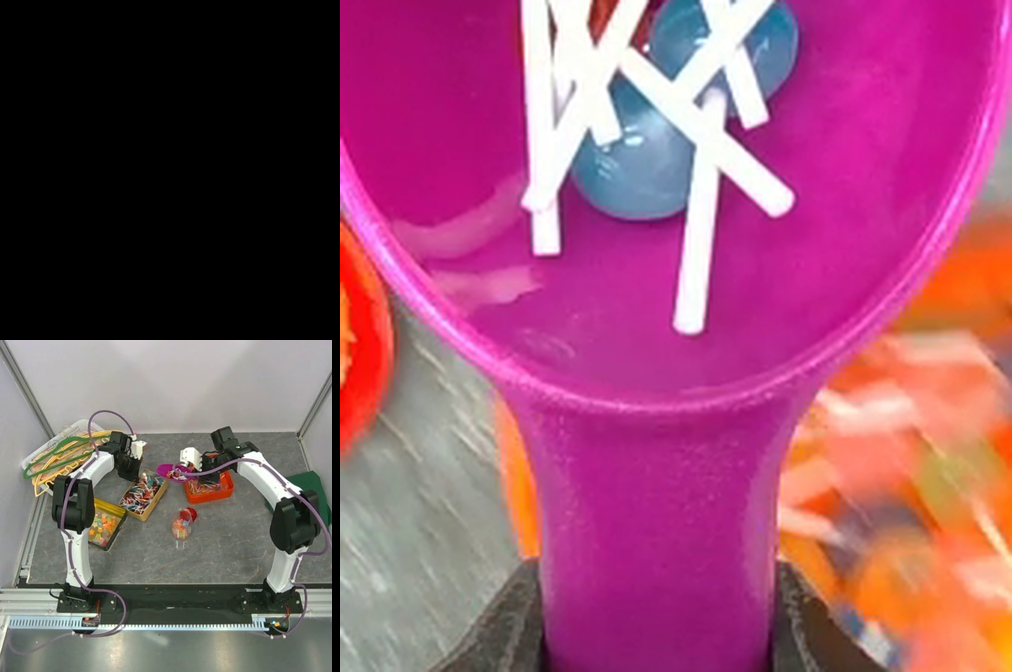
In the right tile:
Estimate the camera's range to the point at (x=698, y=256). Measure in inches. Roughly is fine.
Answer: 4 in.
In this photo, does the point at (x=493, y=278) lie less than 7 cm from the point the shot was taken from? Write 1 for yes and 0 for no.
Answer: 0
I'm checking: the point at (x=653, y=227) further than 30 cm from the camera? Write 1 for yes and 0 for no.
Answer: 0
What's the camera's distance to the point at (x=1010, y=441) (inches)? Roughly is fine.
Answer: 10 in.
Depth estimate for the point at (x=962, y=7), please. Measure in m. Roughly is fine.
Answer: 0.10 m.
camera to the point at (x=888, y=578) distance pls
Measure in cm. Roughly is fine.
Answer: 26 cm.
